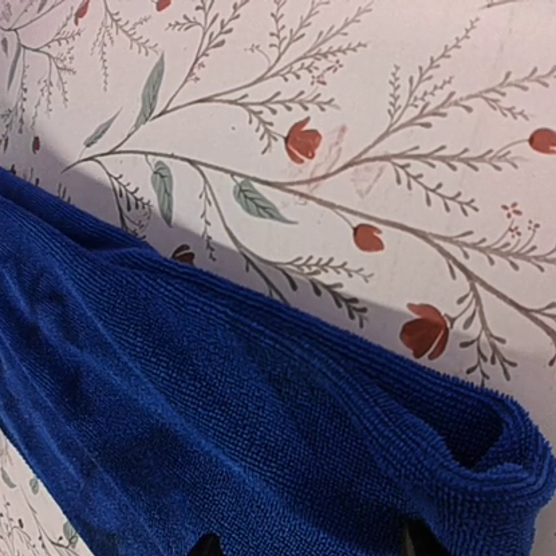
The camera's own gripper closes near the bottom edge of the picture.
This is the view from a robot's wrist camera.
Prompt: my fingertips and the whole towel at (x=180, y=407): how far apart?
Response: 56 millimeters.

